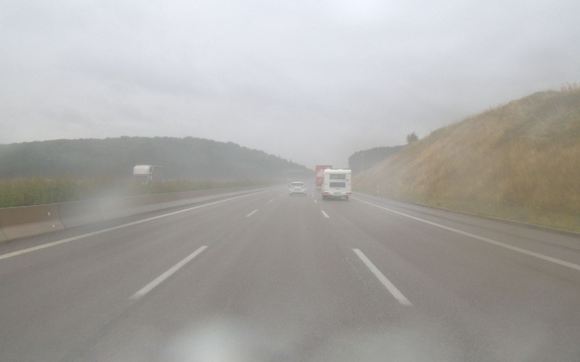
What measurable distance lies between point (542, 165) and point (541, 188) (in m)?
4.85

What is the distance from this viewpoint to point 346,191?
155ft

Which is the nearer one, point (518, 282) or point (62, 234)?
point (518, 282)

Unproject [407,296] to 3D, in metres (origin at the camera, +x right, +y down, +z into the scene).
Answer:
(1.57, 1.48, 7.80)

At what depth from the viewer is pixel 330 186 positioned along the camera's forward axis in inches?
1860

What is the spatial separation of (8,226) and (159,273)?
22.1ft

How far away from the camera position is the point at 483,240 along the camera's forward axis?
15608mm

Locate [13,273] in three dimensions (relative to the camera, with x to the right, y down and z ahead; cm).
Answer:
(-459, 147, 982)

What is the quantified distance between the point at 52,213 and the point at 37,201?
695 millimetres

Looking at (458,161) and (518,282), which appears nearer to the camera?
(518,282)

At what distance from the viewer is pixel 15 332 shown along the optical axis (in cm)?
598

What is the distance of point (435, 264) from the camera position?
11046mm

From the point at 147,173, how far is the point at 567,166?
172 feet

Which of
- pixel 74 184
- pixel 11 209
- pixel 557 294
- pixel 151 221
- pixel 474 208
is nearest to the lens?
pixel 557 294

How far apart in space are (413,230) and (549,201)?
11.5 metres

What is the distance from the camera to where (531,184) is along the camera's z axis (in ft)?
103

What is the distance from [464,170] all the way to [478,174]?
4688mm

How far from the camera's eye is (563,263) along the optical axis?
11050 mm

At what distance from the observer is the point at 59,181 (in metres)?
19.8

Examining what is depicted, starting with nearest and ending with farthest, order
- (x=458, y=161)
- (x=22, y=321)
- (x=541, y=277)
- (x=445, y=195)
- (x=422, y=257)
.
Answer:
(x=22, y=321), (x=541, y=277), (x=422, y=257), (x=445, y=195), (x=458, y=161)

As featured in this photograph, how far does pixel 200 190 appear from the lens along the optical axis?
43.5m

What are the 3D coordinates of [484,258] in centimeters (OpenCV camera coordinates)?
(401, 153, 1197)

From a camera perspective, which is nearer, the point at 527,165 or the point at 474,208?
the point at 474,208
